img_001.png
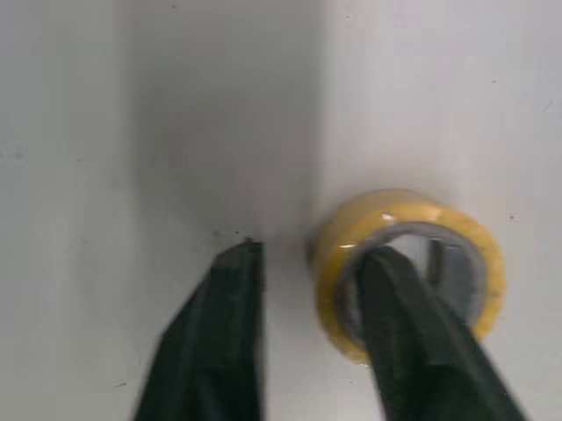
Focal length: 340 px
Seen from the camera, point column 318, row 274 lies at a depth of 89 mm.
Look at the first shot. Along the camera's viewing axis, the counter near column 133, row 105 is 88 mm out.
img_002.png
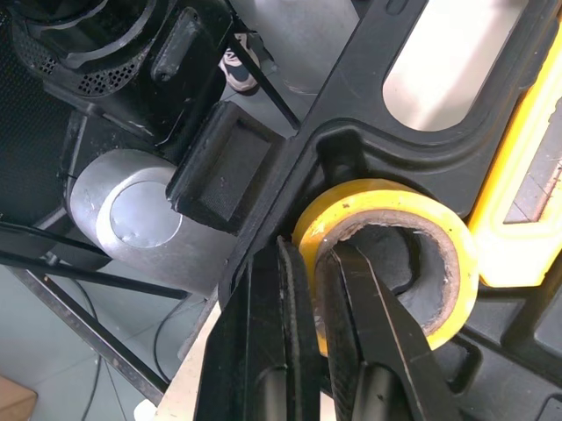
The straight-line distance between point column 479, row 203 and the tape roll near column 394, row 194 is 35 mm.
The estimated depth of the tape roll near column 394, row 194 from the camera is 86 mm.
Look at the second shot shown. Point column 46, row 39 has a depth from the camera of 188 mm.
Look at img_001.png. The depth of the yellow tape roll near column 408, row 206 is 83 mm.
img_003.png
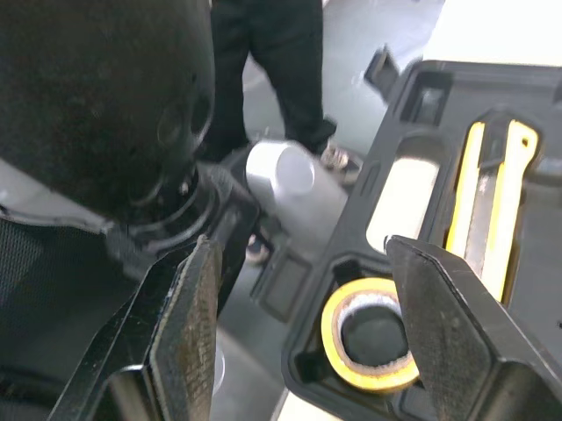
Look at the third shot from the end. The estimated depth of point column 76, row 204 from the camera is 95 mm.
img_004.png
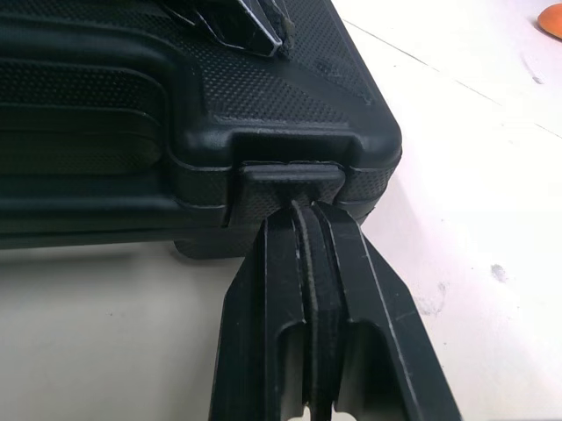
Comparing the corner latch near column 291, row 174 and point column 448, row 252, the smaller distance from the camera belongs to the corner latch near column 291, row 174.
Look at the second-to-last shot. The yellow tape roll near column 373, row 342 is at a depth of 167 mm.
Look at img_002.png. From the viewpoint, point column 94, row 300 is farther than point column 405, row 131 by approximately 770 mm.
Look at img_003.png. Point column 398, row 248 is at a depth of 94 mm.
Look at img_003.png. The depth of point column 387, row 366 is 156 mm.
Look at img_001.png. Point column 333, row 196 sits 97 mm from the camera.
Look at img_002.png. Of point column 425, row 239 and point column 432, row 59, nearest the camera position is point column 425, row 239.
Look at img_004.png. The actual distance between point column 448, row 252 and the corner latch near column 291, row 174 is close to 105 mm.
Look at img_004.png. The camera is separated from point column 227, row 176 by 81 mm.
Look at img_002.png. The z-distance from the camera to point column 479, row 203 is 102 mm.
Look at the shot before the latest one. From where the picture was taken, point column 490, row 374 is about 56 mm away.
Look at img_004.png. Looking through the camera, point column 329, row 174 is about 90 mm away.
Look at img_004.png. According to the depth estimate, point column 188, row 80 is 82 mm from the camera.
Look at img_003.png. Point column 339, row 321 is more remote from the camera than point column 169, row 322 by 111 mm.
